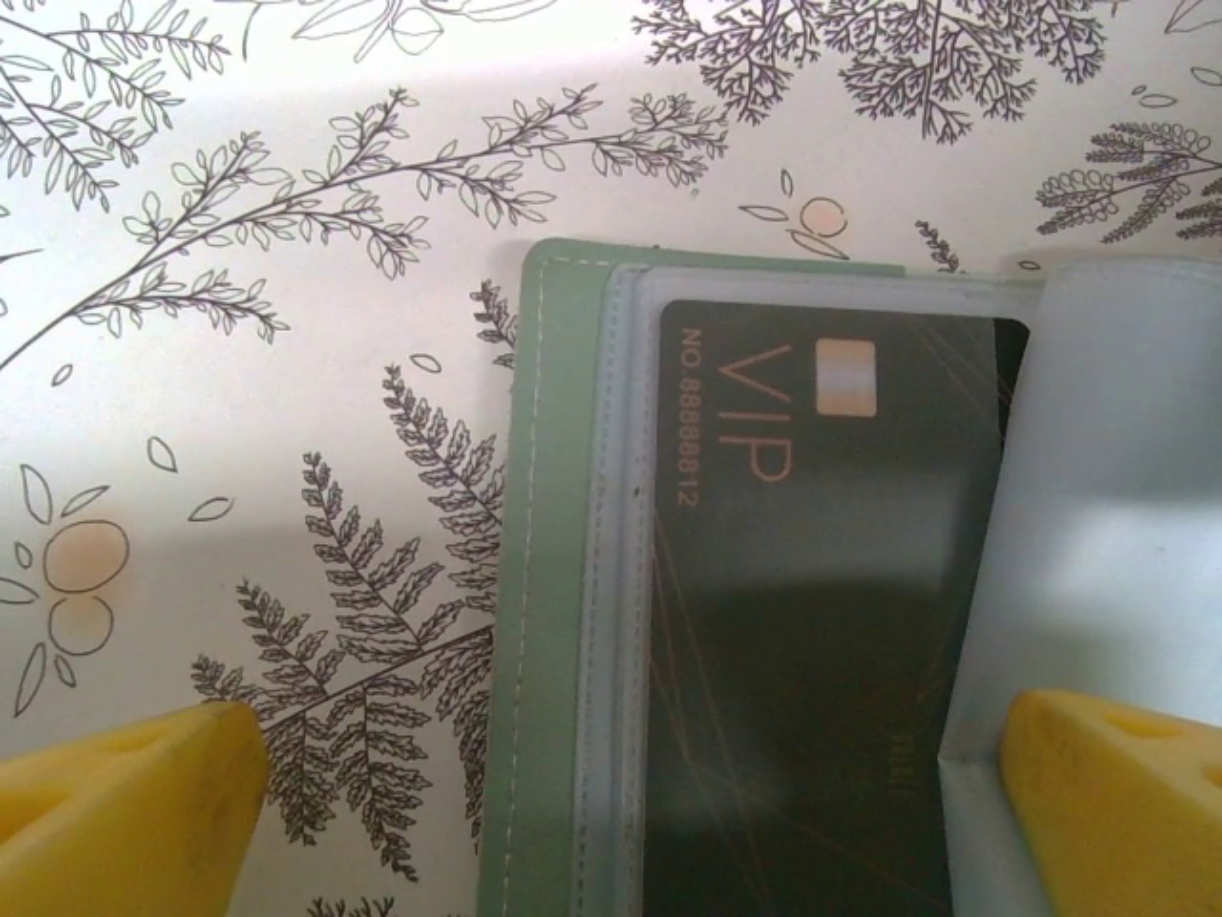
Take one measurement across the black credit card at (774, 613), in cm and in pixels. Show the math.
Physical size ≈ 4.1 cm
Endpoints: (652, 608), (964, 622)
Size in pixels = √((964 − 652)² + (622 − 608)²) = 312 px
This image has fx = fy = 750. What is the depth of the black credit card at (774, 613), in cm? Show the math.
Distance = focal length × physical size / size in pixels = 750 × 4.1 / 312 = 9.9 cm
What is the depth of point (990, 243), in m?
0.119
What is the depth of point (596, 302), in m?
0.108
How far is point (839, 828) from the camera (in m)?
0.092
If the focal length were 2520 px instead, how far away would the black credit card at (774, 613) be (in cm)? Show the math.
Distance = focal length × physical size / size in pixels = 2520 × 4.1 / 312 = 33.1 cm
